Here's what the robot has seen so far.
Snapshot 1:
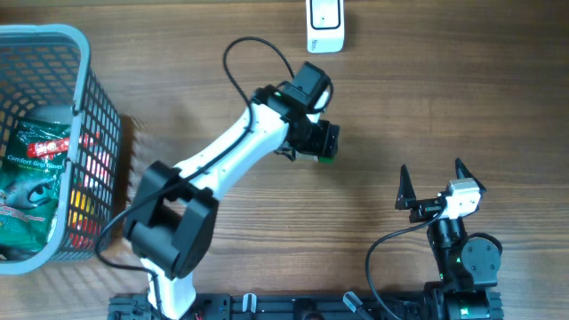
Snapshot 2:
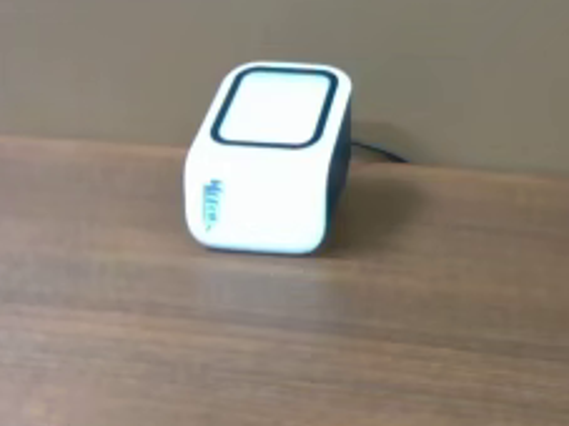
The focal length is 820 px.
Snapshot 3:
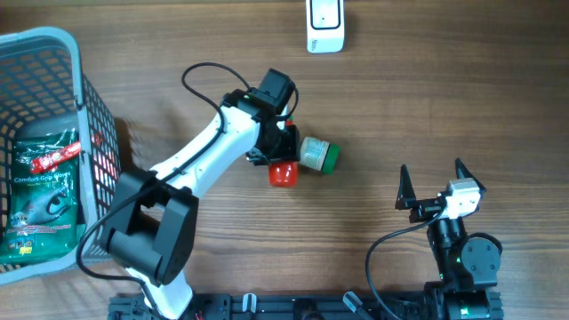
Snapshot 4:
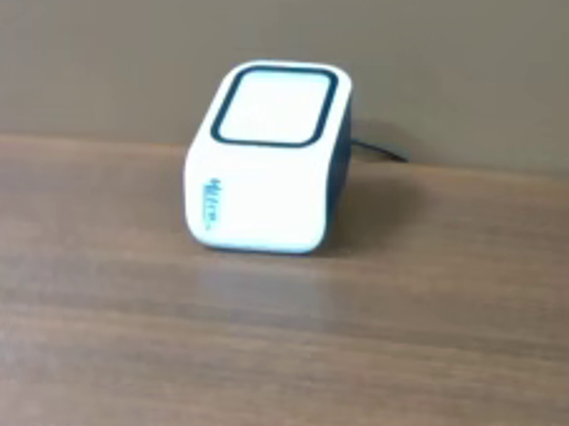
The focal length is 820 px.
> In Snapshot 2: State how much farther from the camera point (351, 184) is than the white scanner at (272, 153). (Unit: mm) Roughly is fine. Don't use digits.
ninety-seven millimetres
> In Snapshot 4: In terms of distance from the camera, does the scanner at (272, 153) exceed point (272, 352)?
yes
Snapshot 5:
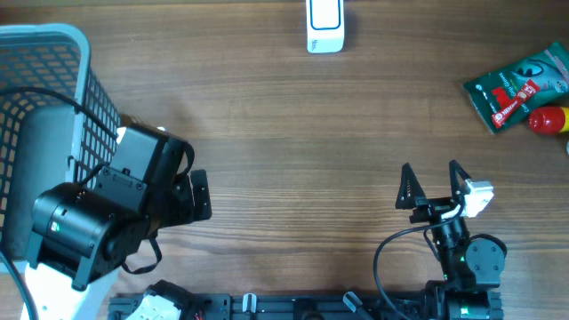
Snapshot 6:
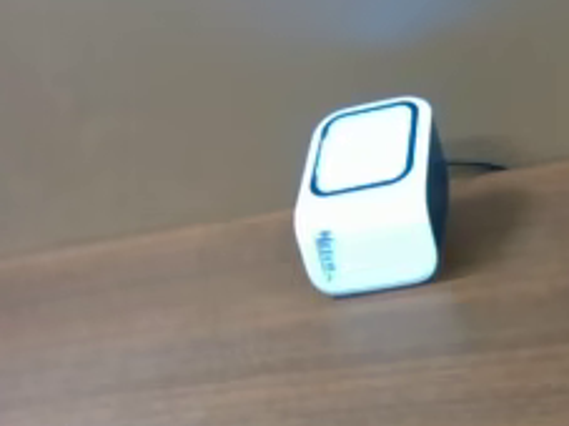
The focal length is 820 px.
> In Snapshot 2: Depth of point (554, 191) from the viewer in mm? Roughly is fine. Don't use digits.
five hundred seventy-eight millimetres
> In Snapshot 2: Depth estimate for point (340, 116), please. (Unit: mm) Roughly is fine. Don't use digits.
five hundred thirty-one millimetres
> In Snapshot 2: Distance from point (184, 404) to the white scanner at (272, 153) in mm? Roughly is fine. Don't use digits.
one hundred seventy millimetres
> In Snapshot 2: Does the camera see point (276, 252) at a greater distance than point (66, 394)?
yes
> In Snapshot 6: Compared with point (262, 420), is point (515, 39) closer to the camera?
no
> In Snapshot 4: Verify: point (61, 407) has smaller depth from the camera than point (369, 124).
yes
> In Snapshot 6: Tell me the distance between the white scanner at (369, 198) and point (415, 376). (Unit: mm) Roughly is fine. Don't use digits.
one hundred twenty-three millimetres
